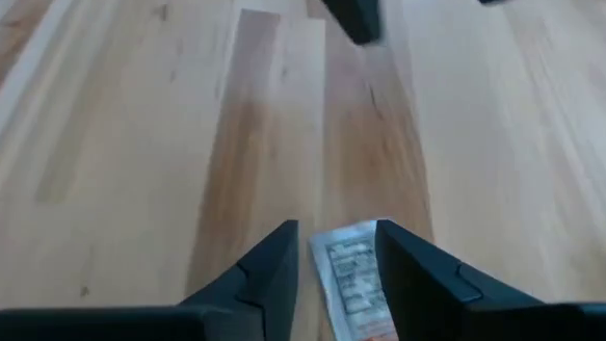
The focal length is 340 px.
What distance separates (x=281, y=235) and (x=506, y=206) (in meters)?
0.103

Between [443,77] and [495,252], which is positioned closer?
[495,252]

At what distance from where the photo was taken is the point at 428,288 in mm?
68

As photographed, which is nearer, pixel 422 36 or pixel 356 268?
pixel 356 268

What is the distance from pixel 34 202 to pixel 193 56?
88 millimetres

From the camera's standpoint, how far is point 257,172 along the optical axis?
0.440 feet

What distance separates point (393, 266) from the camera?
87 millimetres

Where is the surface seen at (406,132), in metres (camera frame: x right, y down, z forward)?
(0.047, -0.017, 0.152)

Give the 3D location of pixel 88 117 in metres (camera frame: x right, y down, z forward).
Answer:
(-0.087, -0.021, 0.138)

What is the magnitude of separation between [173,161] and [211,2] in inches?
3.83

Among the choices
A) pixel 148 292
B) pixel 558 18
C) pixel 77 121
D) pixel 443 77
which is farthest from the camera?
pixel 558 18

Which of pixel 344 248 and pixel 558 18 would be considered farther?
pixel 558 18

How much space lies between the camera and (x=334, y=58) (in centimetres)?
16.9

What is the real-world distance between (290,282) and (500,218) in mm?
99

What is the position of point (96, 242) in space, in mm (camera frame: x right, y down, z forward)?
(-70, 25, 115)

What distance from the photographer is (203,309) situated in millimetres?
36

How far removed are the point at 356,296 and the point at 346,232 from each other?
2.3cm

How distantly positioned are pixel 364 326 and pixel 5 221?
0.126 m

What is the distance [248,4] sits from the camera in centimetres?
18.1

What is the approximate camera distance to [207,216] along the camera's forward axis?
123mm

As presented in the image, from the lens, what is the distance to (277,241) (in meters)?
0.087

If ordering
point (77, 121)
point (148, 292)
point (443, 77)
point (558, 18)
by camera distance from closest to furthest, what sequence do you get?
point (148, 292)
point (77, 121)
point (443, 77)
point (558, 18)

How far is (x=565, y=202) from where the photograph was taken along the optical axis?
0.470 ft
